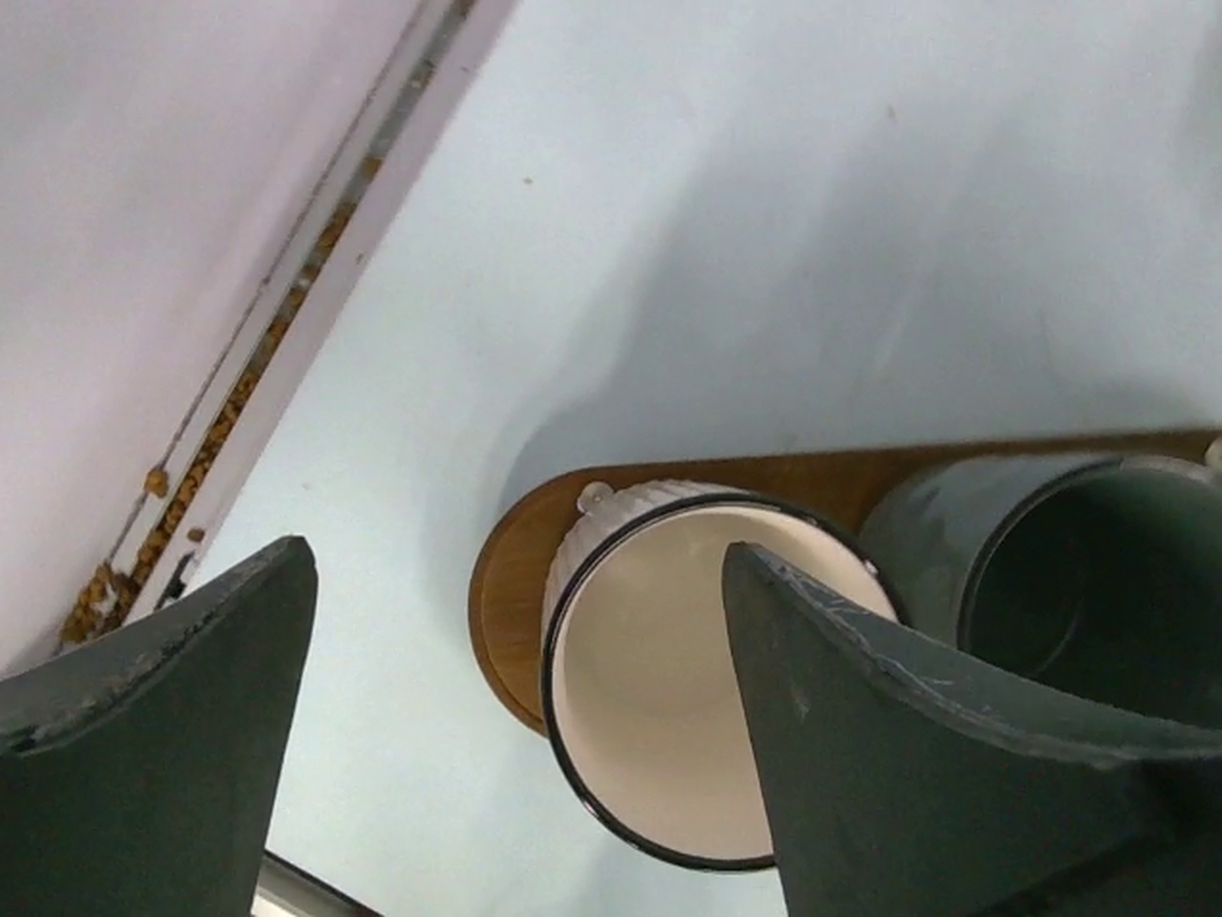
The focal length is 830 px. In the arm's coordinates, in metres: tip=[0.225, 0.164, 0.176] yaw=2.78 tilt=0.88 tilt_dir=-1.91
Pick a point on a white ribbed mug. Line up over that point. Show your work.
White ribbed mug: at (641, 691)
Where the gripper would land: (531, 517)
Error right in the picture ≈ 0.038 m
Error up in the picture ≈ -0.061 m
Picture right, in the arm's axes = (cos(yaw), sin(yaw)) = (cos(2.78), sin(2.78)) = (-0.935, 0.354)
Picture up, in the arm's axes = (-sin(yaw), cos(yaw)) = (-0.354, -0.935)
Move = error right × picture right + error up × picture up = 0.038 × (-0.935, 0.354) + (-0.061) × (-0.354, -0.935) = (-0.014, 0.070) m
New position = tip + move = (0.225, 0.164) + (-0.014, 0.070) = (0.211, 0.234) m
Distance to move = √((-0.014)² + 0.070²) = 0.071 m
Lined up before moving (within 0.02 m)? 0.071 ≥ 0.02, so no
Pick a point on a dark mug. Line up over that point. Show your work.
Dark mug: at (1104, 570)
Where the gripper would land: (531, 517)
Error right in the picture ≈ 0.188 m
Error up in the picture ≈ -0.017 m
Picture right, in the arm's axes = (cos(yaw), sin(yaw)) = (cos(2.78), sin(2.78)) = (-0.935, 0.354)
Picture up, in the arm's axes = (-sin(yaw), cos(yaw)) = (-0.354, -0.935)
Move = error right × picture right + error up × picture up = 0.188 × (-0.935, 0.354) + (-0.017) × (-0.354, -0.935) = (-0.170, 0.082) m
New position = tip + move = (0.225, 0.164) + (-0.170, 0.082) = (0.055, 0.246) m
Distance to move = √((-0.170)² + 0.082²) = 0.189 m
Lined up before moving (within 0.02 m)? 0.189 ≥ 0.02, so no
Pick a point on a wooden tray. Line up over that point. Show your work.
Wooden tray: at (833, 484)
Where the gripper would land: (531, 517)
Error right in the picture ≈ 0.105 m
Error up in the picture ≈ 0.011 m
Picture right, in the arm's axes = (cos(yaw), sin(yaw)) = (cos(2.78), sin(2.78)) = (-0.935, 0.354)
Picture up, in the arm's axes = (-sin(yaw), cos(yaw)) = (-0.354, -0.935)
Move = error right × picture right + error up × picture up = 0.105 × (-0.935, 0.354) + 0.011 × (-0.354, -0.935) = (-0.102, 0.027) m
New position = tip + move = (0.225, 0.164) + (-0.102, 0.027) = (0.123, 0.191) m
Distance to move = √((-0.102)² + 0.027²) = 0.106 m
Lined up before moving (within 0.02 m)? 0.106 ≥ 0.02, so no
